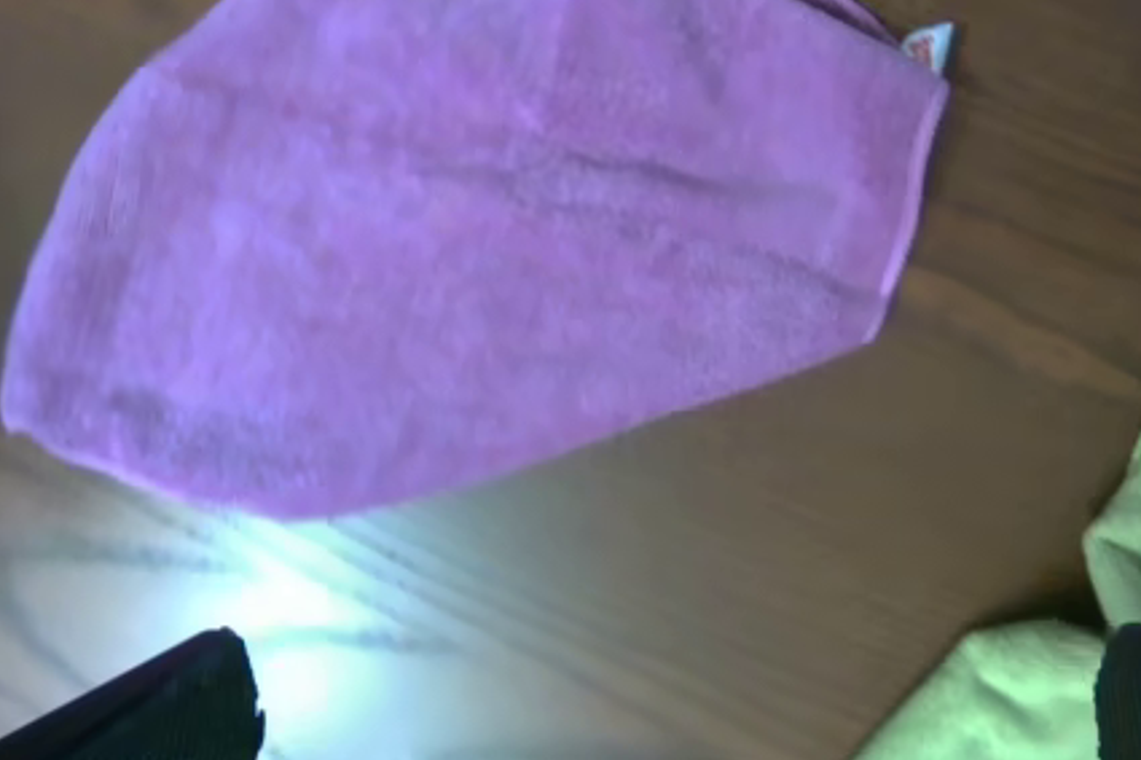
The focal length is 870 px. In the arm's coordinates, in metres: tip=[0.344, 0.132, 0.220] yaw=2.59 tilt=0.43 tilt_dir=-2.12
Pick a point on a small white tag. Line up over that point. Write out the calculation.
Small white tag: at (932, 49)
Going straight down, the gripper lands at: (665, 465)
Error right in the image ≈ 0.093 m
Error up in the image ≈ 0.150 m
Image right, in the arm's axes = (cos(yaw), sin(yaw)) = (cos(2.59), sin(2.59)) = (-0.852, 0.524)
Image up, in the arm's axes = (-sin(yaw), cos(yaw)) = (-0.524, -0.852)
Move = error right · image right + error up · image up = 0.093 · (-0.852, 0.524) + 0.150 · (-0.524, -0.852) = (-0.158, -0.079) m
New position = tip + move = (0.344, 0.132) + (-0.158, -0.079) = (0.186, 0.053) m
Distance to move = √((-0.158)² + (-0.079)²) = 0.177 m
Already lined up (within 0.02 m)? 0.177 ≥ 0.02, so no
